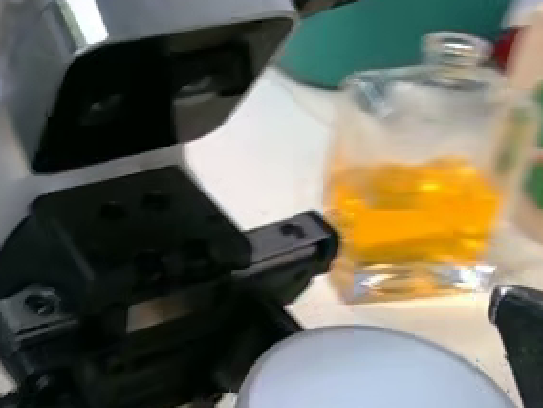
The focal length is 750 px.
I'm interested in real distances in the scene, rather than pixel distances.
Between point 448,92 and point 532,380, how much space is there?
321 mm

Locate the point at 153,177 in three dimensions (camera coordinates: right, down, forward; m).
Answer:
(-0.026, -0.006, 0.161)

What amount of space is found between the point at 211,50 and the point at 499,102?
1.047ft

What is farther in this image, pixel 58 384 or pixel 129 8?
pixel 58 384

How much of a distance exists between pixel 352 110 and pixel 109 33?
0.315m

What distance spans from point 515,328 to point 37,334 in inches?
3.18

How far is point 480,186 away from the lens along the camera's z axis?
426 millimetres

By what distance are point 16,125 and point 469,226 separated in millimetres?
349

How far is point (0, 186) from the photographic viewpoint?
0.146 metres

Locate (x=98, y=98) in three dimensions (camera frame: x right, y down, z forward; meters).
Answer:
(-0.027, -0.017, 0.117)

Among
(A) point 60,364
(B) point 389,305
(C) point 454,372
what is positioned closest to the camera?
(C) point 454,372

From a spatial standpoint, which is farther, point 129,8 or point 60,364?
point 60,364

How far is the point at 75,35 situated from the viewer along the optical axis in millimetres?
103

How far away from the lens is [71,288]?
0.135m

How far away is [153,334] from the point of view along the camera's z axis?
0.485 feet

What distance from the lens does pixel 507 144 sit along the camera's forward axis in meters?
0.421

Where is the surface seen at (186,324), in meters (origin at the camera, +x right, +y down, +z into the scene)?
(-0.018, 0.025, 0.154)

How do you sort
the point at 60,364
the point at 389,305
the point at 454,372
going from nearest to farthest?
the point at 454,372, the point at 60,364, the point at 389,305

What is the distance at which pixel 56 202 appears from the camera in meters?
0.147

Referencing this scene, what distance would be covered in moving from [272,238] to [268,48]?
1.98 inches

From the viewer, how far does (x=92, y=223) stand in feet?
0.475

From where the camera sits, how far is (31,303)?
140mm

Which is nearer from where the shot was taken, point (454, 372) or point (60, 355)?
point (454, 372)
